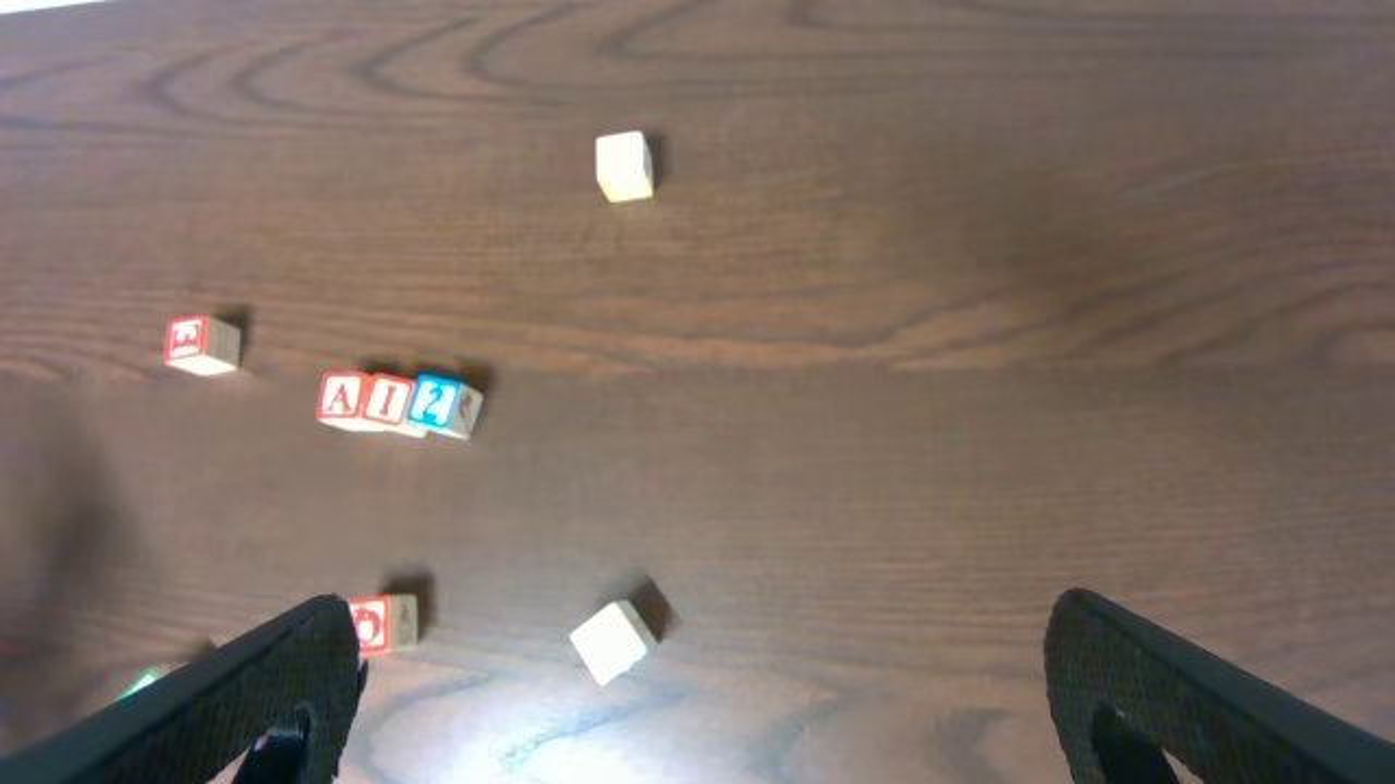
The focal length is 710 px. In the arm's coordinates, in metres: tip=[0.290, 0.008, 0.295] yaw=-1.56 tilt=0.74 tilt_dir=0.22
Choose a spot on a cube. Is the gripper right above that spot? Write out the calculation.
Cube: at (613, 641)
Spot straight below the gripper: (794, 616)
Error right in the picture ≈ -0.092 m
Error up in the picture ≈ -0.013 m
Picture right, in the arm's axes = (cos(yaw), sin(yaw)) = (cos(-1.56), sin(-1.56)) = (0.011, -1.000)
Picture up, in the arm's axes = (-sin(yaw), cos(yaw)) = (1.000, 0.011)
Move = error right × picture right + error up × picture up = -0.092 × (0.011, -1.000) + (-0.013) × (1.000, 0.011) = (-0.014, 0.092) m
Target = tip + move = (0.290, 0.008) + (-0.014, 0.092) = (0.276, 0.100) m
Distance to move = √((-0.014)² + 0.092²) = 0.093 m
Lined up (within 0.02 m)? 0.093 ≥ 0.02, so no
